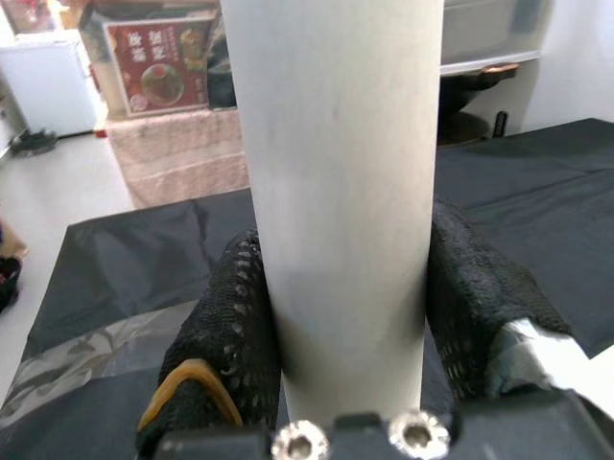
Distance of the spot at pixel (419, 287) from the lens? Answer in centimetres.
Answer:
7.4 cm
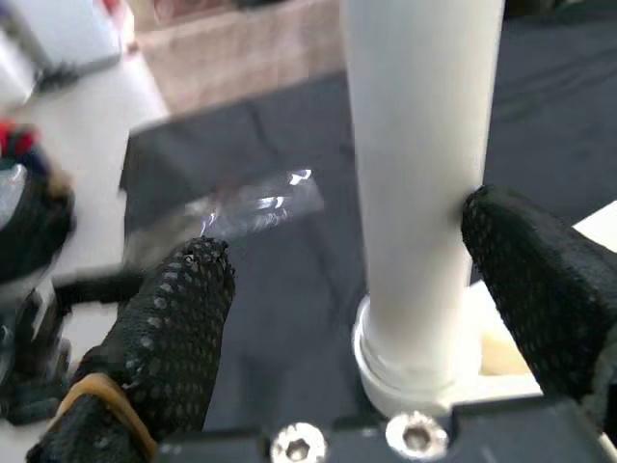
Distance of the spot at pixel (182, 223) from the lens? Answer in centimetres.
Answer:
33.9 cm
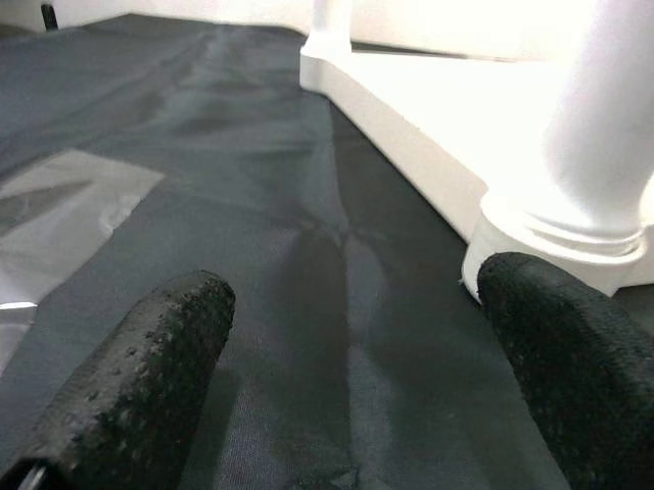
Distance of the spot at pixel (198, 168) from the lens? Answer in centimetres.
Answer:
25.0 cm
